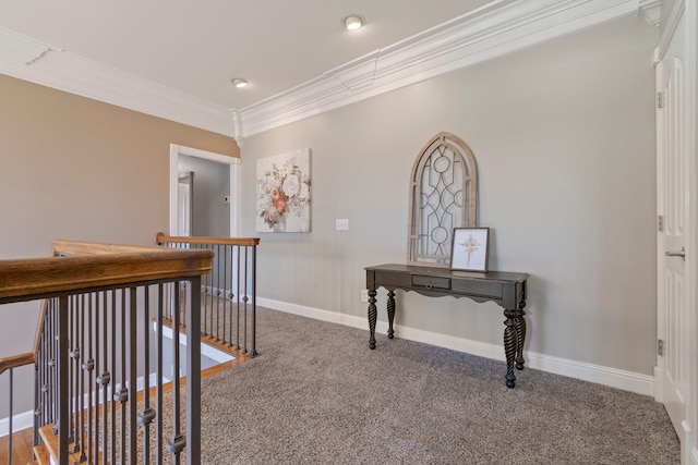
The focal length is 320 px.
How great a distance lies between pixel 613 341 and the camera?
2.00 metres

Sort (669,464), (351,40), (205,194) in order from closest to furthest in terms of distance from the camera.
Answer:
(669,464), (351,40), (205,194)

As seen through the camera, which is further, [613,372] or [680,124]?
[613,372]

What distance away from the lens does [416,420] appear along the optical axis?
1.66 meters

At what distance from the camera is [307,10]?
88.8 inches

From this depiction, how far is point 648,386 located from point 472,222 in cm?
141

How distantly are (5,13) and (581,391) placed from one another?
4707 millimetres

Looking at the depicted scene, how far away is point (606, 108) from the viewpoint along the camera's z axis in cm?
201

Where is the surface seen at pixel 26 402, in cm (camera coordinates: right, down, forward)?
(-281, 148, 277)

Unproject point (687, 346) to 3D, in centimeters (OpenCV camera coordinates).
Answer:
(138, 47, 129)

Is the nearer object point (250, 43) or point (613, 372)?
point (613, 372)

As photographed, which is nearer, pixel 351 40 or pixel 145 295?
pixel 145 295

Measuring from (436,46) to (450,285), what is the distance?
1.93 meters

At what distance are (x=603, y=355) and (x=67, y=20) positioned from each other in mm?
4441

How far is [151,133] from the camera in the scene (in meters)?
3.51

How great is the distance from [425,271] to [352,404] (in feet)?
3.43

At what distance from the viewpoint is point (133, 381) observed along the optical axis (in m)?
0.73

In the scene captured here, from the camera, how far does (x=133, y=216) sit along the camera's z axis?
3387 millimetres

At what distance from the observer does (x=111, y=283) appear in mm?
634

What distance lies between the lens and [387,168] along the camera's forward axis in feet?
9.71

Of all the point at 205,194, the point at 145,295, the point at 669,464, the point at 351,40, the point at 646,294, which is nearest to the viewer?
the point at 145,295

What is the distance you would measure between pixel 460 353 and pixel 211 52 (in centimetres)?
332

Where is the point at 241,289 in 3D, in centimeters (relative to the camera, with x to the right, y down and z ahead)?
(-143, 75, 421)
